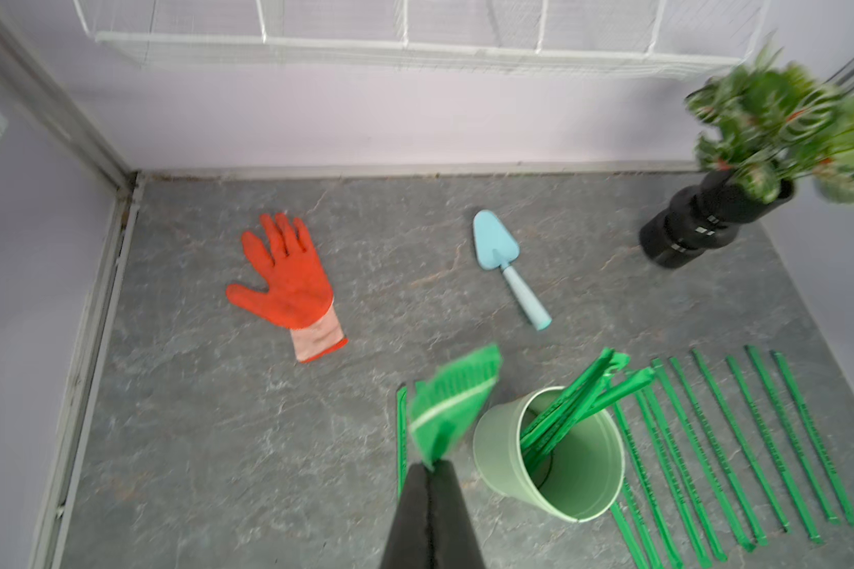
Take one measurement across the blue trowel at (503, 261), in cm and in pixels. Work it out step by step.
True size ≈ 19.7 cm
Opposite edges: (474, 219), (548, 325)
Size in pixels = sqrt((548 - 474)^2 + (325 - 219)^2) = 129 px
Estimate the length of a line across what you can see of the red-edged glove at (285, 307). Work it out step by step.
True size ≈ 19.9 cm
Opposite edges: (255, 235), (308, 361)
Size in pixels = sqrt((308 - 255)^2 + (361 - 235)^2) = 137 px
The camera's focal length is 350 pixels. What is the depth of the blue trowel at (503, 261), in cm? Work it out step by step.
Depth = focal length * true size / size in pixels = 350 * 19.7 / 129 = 53.4 cm
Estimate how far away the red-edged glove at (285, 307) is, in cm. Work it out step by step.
Depth = focal length * true size / size in pixels = 350 * 19.9 / 137 = 50.8 cm
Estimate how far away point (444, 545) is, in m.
0.07
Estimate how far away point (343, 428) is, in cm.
44.5
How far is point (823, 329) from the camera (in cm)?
59.3
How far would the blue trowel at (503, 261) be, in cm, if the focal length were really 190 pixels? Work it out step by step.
Depth = focal length * true size / size in pixels = 190 * 19.7 / 129 = 29.0 cm
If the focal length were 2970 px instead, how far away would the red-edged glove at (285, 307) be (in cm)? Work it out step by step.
Depth = focal length * true size / size in pixels = 2970 * 19.9 / 137 = 431.4 cm
